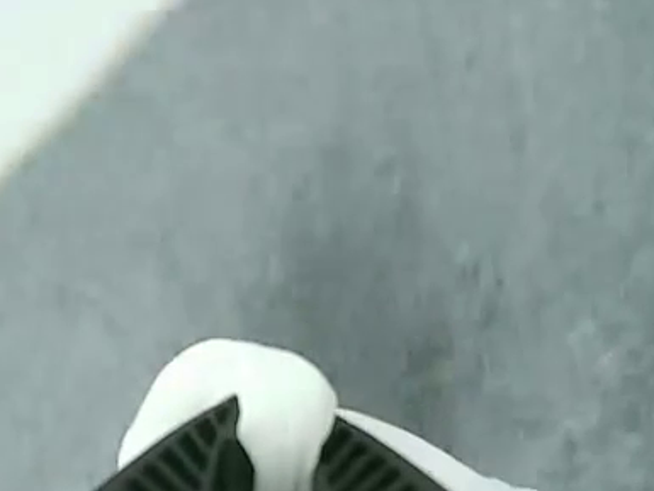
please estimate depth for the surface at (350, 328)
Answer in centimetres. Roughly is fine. Roughly 36 centimetres.
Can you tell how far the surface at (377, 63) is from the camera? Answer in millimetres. Roughly 421 millimetres.
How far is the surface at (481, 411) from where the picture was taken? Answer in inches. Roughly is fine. Roughly 13 inches.
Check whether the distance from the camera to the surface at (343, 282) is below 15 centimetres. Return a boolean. False
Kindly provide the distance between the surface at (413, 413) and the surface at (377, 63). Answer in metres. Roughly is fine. Roughly 0.19 metres.
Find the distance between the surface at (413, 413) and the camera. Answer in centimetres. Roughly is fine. Roughly 34 centimetres.
